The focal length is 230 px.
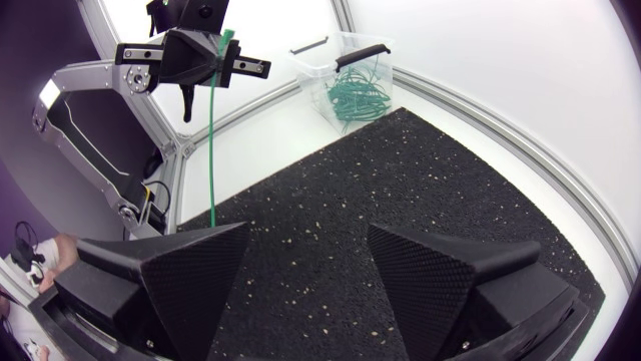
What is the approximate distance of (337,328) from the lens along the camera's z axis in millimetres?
224

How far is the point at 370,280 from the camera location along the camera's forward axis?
25.6cm

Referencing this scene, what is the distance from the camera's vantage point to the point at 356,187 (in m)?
0.371

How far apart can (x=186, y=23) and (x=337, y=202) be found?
324 mm

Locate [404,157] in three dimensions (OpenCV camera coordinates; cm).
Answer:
(16.5, -2.0, 38.1)

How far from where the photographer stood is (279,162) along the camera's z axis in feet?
1.649

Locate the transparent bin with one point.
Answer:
(350,69)

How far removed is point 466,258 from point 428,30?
0.558m

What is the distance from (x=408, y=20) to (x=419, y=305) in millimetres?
609

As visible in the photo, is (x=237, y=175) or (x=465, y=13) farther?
(x=237, y=175)

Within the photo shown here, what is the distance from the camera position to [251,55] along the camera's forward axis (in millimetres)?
652

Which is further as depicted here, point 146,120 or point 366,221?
point 146,120

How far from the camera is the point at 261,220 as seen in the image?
0.385 meters

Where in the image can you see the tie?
(211, 140)

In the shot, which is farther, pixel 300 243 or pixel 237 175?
pixel 237 175

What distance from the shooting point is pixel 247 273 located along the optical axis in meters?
0.317

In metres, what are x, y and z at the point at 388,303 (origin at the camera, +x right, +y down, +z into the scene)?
(0.092, 0.160, 0.227)

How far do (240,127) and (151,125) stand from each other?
31.1 cm

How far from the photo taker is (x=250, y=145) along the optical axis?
23.56 inches
